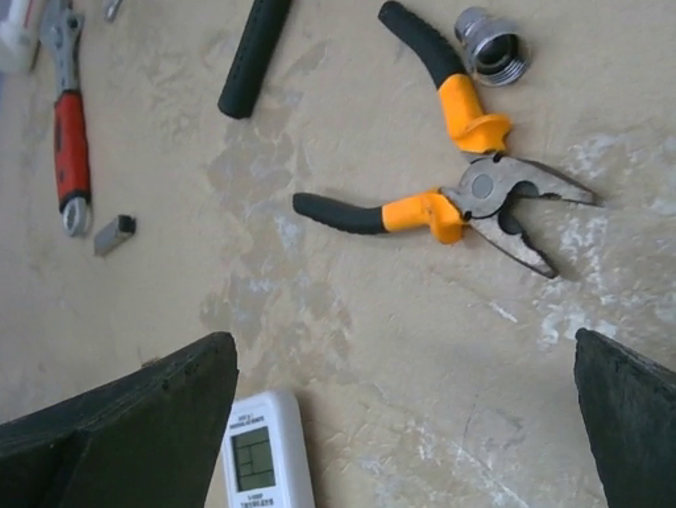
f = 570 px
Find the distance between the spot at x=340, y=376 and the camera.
0.260 meters
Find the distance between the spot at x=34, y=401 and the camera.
0.532 meters
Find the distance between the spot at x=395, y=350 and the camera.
0.238 meters
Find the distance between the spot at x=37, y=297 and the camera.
0.552 meters
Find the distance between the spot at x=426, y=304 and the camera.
0.229 meters
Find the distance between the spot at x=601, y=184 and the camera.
0.179 meters
